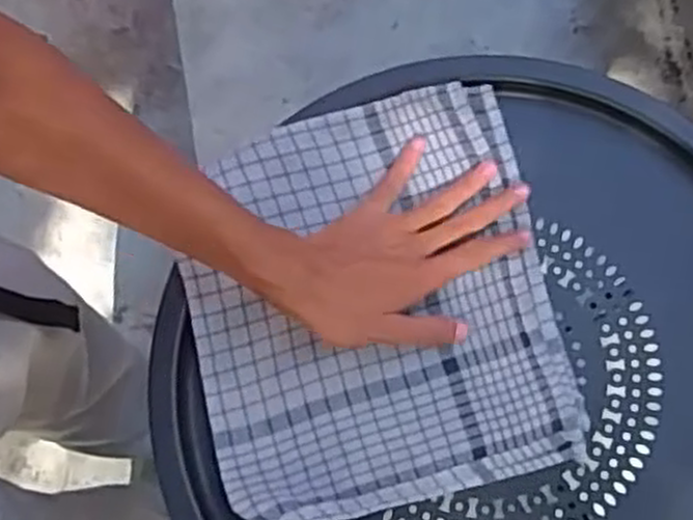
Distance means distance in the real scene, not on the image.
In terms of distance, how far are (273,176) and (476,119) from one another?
0.497 ft

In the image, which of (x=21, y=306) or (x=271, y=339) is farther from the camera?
(x=21, y=306)

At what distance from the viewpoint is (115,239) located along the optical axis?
146.7cm

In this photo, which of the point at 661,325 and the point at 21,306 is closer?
the point at 661,325

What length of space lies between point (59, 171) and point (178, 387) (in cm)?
17.9

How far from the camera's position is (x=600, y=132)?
1.942ft

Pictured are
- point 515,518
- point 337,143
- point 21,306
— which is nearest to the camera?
point 515,518

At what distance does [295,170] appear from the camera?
0.595m

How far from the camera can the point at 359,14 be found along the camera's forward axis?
118.5 centimetres

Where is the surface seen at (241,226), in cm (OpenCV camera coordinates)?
(-6.3, -2.0, 50.8)

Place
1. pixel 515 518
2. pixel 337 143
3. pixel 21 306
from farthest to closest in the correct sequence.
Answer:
pixel 21 306 → pixel 337 143 → pixel 515 518

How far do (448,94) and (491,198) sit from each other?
0.270 feet

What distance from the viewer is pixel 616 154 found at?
59.0 centimetres

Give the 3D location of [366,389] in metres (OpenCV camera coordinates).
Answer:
(0.014, 0.088, 0.564)

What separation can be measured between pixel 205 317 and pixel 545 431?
9.50 inches

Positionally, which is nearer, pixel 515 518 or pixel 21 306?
pixel 515 518

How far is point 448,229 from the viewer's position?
0.576 meters

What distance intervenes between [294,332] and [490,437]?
0.496 feet

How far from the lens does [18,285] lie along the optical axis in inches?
28.09

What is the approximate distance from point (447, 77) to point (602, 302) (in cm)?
19.6

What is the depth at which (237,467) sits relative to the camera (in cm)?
55.3

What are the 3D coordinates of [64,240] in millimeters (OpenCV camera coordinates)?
(-493, -34, 1500)

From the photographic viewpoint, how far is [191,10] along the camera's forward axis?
1196 millimetres
